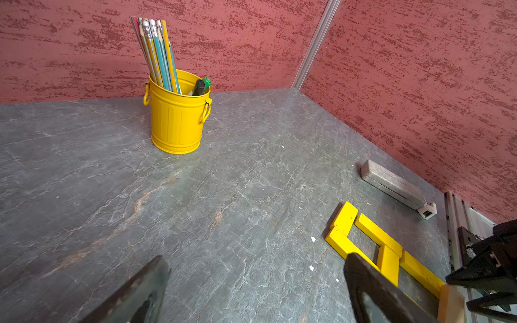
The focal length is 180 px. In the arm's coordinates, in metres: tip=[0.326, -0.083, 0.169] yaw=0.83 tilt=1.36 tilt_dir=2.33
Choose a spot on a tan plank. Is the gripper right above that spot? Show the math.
Tan plank: at (450, 304)
Spot straight below the gripper: below the picture
Offset right in the picture ≈ 0.385 m
Offset up in the picture ≈ 0.046 m
Picture right, in the arm's axes = (cos(yaw), sin(yaw)) = (cos(0.83), sin(0.83)) = (0.675, 0.738)
Picture up, in the arm's axes = (-sin(yaw), cos(yaw)) = (-0.738, 0.675)
Move = offset right × picture right + offset up × picture up = 0.385 × (0.675, 0.738) + 0.046 × (-0.738, 0.675) = (0.226, 0.315) m
Goal = tip + move = (0.326, -0.083) + (0.226, 0.315) = (0.552, 0.232) m
Length of the move = √(0.226² + 0.315²) = 0.388 m
Lined up (within 0.02 m)? 0.388 ≥ 0.02, so no
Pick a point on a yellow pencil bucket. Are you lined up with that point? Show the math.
Yellow pencil bucket: at (176, 120)
Spot straight below the gripper: below the picture
Offset right in the picture ≈ -0.114 m
Offset up in the picture ≈ 0.233 m
Picture right, in the arm's axes = (cos(yaw), sin(yaw)) = (cos(0.83), sin(0.83)) = (0.675, 0.738)
Picture up, in the arm's axes = (-sin(yaw), cos(yaw)) = (-0.738, 0.675)
Move = offset right × picture right + offset up × picture up = -0.114 × (0.675, 0.738) + 0.233 × (-0.738, 0.675) = (-0.249, 0.073) m
Goal = tip + move = (0.326, -0.083) + (-0.249, 0.073) = (0.077, -0.010) m
Length of the move = √((-0.249)² + 0.073²) = 0.259 m
Lined up (within 0.02 m)? 0.259 ≥ 0.02, so no
